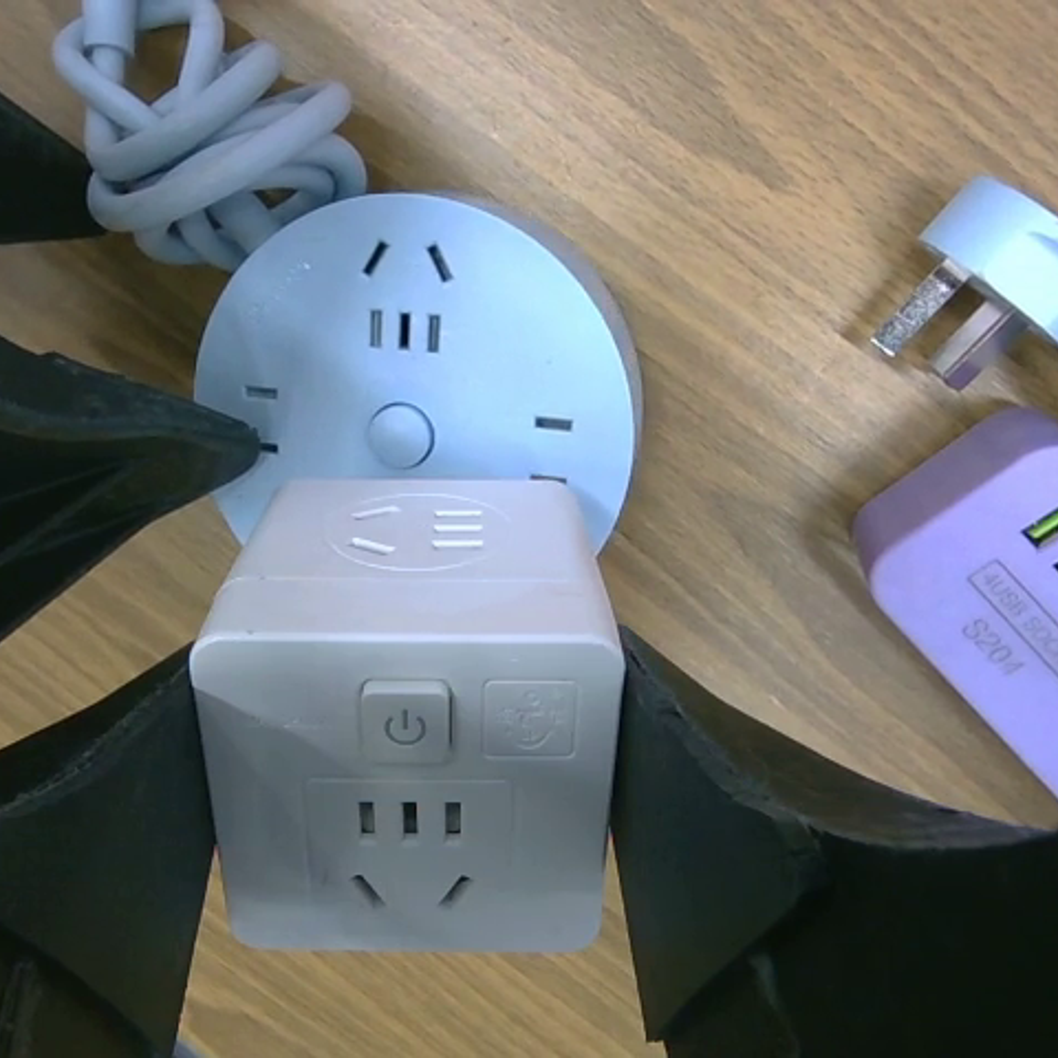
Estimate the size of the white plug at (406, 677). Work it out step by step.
Real span ≈ 7.9 cm
Edge pixels: (406, 481), (406, 948)
Apparent span = 948 − 481 = 467 px
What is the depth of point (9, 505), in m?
0.151
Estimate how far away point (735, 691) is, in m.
0.224
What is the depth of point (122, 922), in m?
0.098
